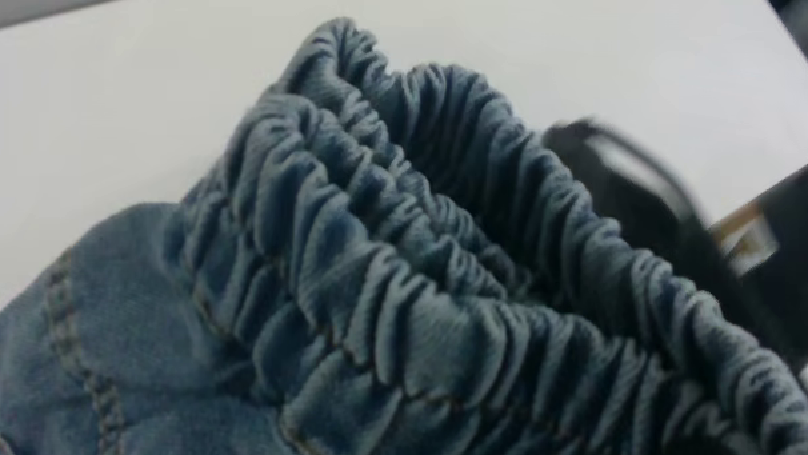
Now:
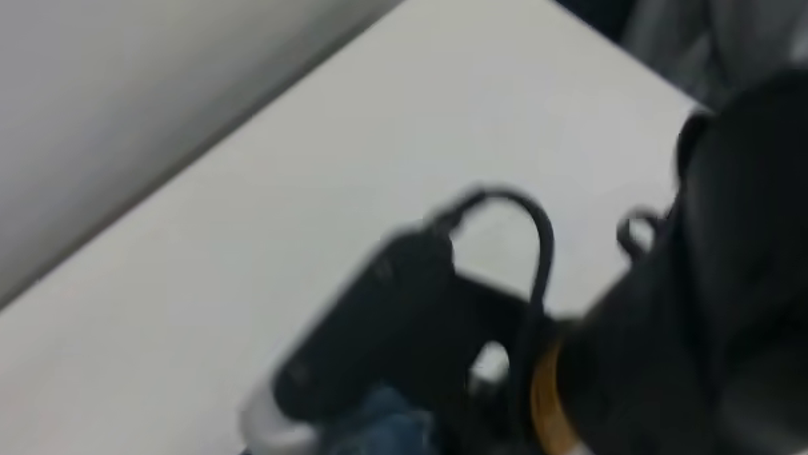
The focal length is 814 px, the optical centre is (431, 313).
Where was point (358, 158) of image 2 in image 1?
[527, 4]
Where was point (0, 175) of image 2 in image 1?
out of view
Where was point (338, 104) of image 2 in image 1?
out of view
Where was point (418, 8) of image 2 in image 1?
out of view
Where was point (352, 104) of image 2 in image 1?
out of view
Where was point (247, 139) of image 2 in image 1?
out of view
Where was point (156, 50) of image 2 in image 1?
out of view
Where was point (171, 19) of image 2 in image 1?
out of view
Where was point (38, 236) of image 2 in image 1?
out of view
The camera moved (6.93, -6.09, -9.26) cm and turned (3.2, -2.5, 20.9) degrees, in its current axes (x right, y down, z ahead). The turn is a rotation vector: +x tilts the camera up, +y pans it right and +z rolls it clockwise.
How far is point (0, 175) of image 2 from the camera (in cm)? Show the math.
In image 1: out of view, so can't triangulate
Depth by eye ≈ 53.2 cm
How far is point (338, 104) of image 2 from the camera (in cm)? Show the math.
In image 1: out of view, so can't triangulate
Depth by eye ≈ 64.4 cm
